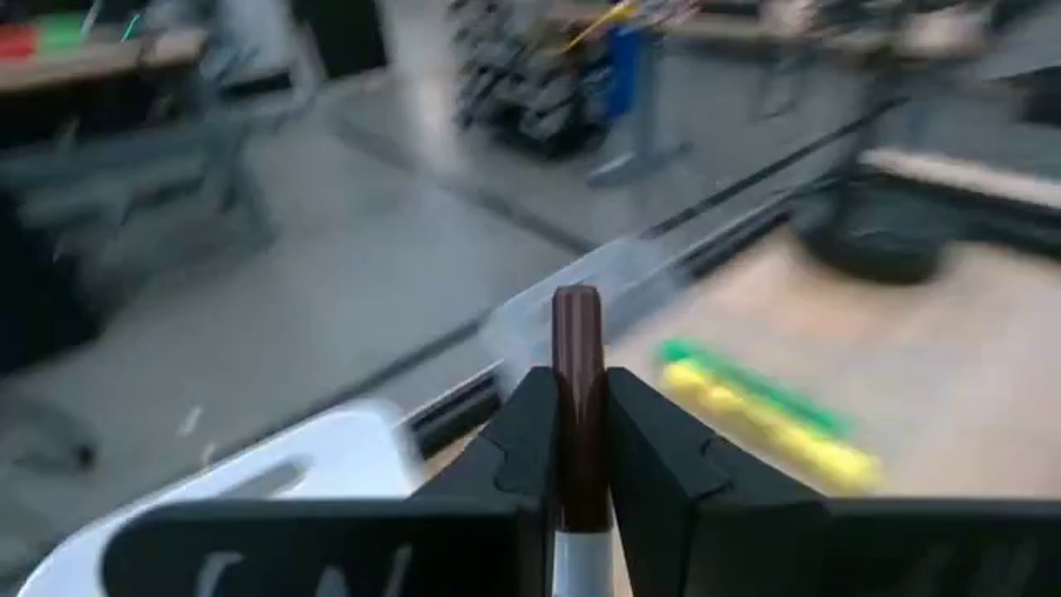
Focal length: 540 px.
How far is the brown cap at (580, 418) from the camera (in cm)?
10.1
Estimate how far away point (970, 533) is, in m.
0.035
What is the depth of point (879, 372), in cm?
35.4
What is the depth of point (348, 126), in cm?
407.2
